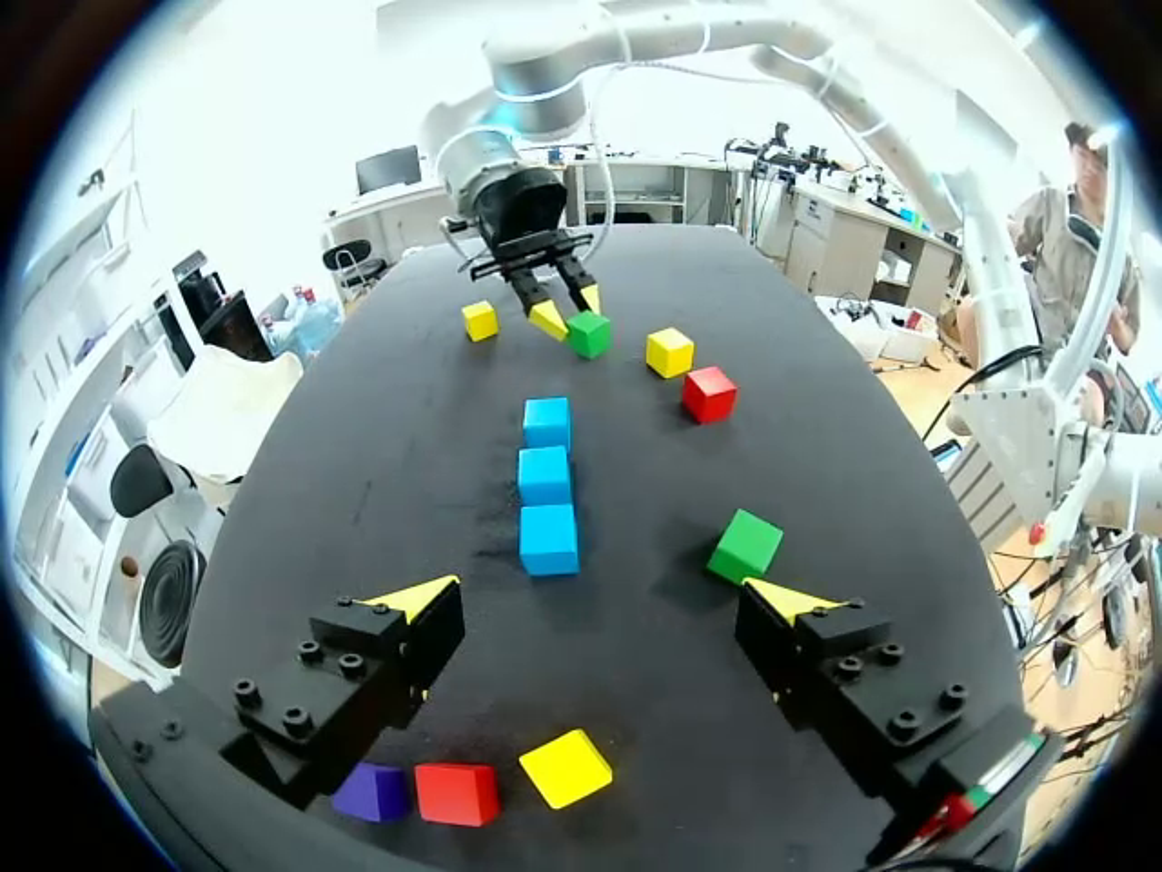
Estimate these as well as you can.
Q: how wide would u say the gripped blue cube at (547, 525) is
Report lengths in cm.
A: 3.1 cm
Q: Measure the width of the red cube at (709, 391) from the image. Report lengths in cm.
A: 4.2 cm
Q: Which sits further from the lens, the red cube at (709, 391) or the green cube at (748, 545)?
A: the red cube
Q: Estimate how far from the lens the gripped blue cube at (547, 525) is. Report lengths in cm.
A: 20.8 cm
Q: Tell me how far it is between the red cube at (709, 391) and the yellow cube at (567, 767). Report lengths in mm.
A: 258 mm
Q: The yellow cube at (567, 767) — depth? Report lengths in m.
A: 0.122 m
